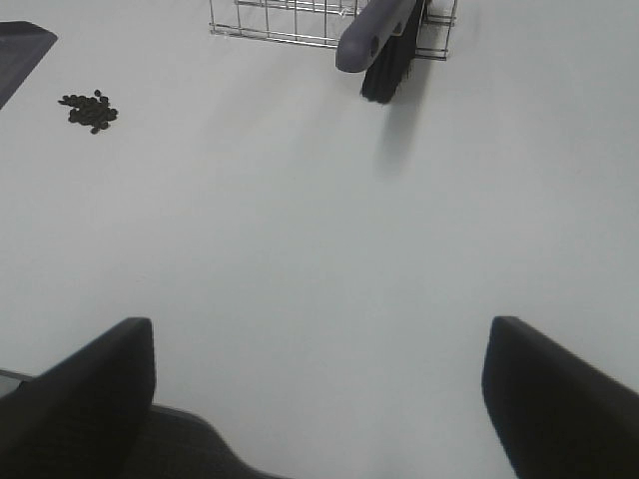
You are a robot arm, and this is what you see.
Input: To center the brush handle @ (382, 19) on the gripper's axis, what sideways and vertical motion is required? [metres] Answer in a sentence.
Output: The planar move that aligns the end effector with the brush handle @ (382, 19) is 0.055 meters to the right and 0.080 meters up.
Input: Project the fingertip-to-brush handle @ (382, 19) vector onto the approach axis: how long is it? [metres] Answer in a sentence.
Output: The approach depth from the fingertips to the brush handle @ (382, 19) is about 0.317 meters.
